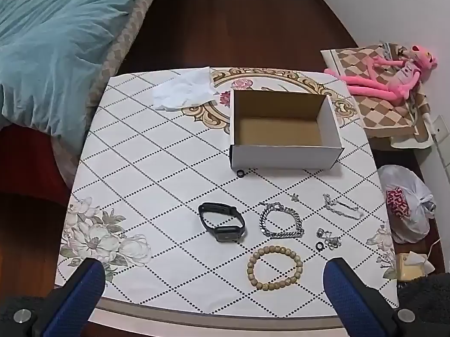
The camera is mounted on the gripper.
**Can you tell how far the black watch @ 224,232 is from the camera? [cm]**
37.0 cm

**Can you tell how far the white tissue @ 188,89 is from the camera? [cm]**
52.9 cm

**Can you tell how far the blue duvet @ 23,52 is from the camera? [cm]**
40.6 cm

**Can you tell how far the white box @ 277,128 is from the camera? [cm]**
48.4 cm

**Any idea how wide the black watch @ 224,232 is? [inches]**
2.6 in

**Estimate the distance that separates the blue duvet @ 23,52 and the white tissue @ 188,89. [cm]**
38.5 cm

